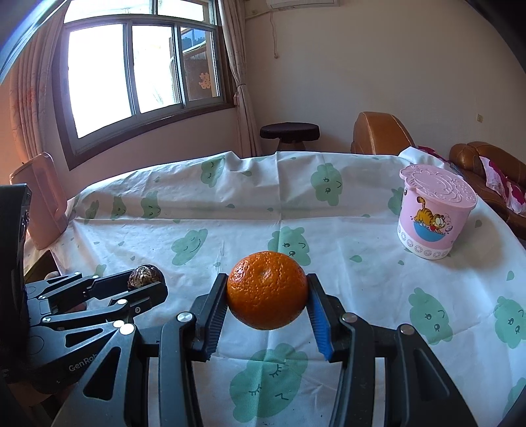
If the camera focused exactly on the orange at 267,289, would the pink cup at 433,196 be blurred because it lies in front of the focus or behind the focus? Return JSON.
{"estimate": "behind the focus"}
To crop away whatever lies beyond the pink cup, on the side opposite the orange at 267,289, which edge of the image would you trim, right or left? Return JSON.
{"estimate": "right"}
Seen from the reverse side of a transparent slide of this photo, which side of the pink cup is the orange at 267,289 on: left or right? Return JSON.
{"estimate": "right"}
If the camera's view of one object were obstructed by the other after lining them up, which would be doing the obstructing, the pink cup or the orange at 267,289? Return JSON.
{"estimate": "the orange"}
